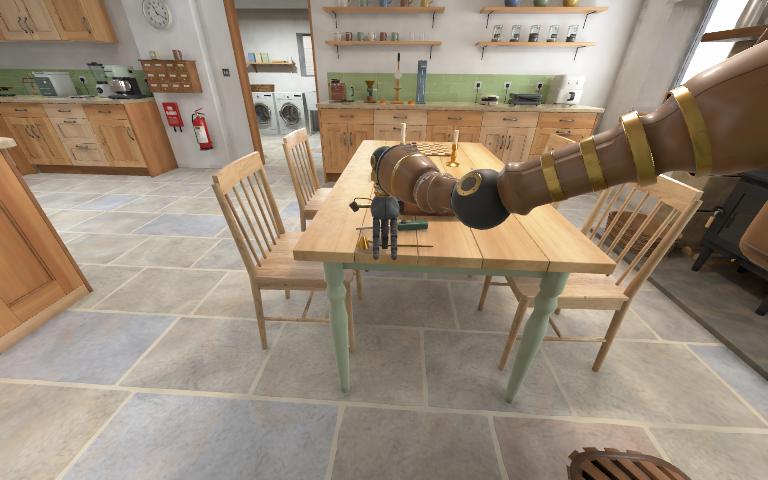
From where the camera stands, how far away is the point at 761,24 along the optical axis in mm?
1720

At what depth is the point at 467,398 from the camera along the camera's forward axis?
1.22 m

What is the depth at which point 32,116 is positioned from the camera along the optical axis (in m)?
3.46

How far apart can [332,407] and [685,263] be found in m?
2.58

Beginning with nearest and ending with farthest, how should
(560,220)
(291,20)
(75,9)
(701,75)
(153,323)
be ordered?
(701,75)
(560,220)
(153,323)
(75,9)
(291,20)

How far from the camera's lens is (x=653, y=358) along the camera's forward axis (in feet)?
4.62

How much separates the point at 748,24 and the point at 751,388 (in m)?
2.04

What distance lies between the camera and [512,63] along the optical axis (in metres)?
3.38

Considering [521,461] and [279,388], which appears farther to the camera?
[279,388]

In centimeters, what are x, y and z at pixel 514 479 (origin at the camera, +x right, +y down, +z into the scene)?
(44.3, 81.3, 97.8)

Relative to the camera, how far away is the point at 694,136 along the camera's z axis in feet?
0.93

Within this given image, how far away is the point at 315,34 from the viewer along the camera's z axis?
11.021 ft

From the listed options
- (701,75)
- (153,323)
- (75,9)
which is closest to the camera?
(701,75)

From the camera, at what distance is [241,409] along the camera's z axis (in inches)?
46.15

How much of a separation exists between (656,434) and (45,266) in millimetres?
2967

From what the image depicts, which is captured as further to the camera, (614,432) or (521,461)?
(614,432)

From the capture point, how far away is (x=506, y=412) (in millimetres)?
1174

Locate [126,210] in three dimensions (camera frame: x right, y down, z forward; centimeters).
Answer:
(-255.1, -29.2, 285.2)

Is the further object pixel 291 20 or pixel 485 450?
pixel 291 20

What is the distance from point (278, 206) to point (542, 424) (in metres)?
2.74

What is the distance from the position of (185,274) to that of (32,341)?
2.347 feet

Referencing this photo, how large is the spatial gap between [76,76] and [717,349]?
667.8 centimetres

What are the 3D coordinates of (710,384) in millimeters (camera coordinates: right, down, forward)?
(1463, 647, 1290)
